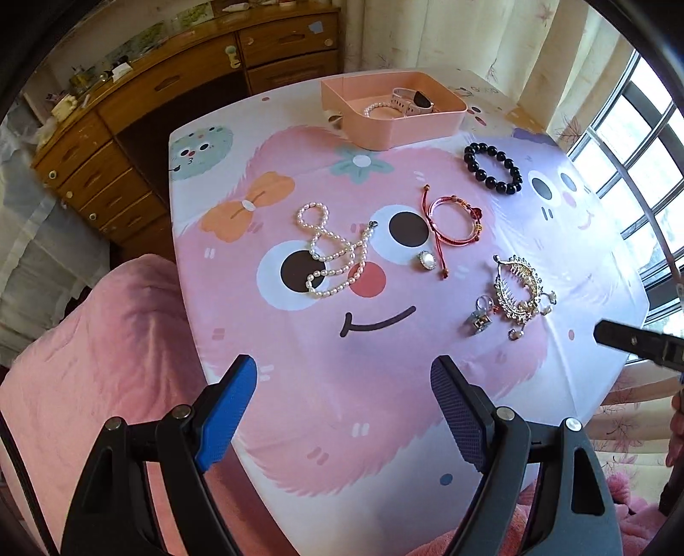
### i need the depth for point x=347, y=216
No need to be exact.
26 centimetres

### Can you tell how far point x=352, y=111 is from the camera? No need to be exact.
25 centimetres

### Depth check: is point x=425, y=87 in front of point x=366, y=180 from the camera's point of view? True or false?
false

